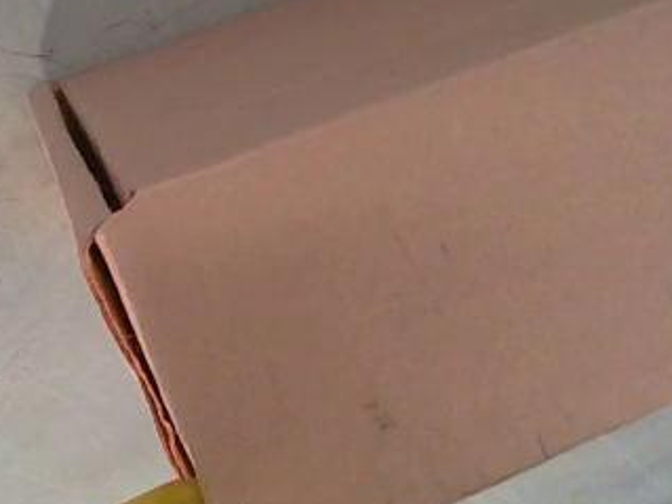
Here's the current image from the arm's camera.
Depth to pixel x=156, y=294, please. ~3.4 inches
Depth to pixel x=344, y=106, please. ~3.9 inches
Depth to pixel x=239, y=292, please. ~3.4 inches
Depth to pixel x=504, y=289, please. ~3.6 inches
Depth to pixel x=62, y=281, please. ~7.4 inches
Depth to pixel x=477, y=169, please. ~3.8 inches
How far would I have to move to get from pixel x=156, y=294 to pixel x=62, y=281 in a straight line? ~4.3 inches
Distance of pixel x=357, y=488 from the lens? ~3.2 inches
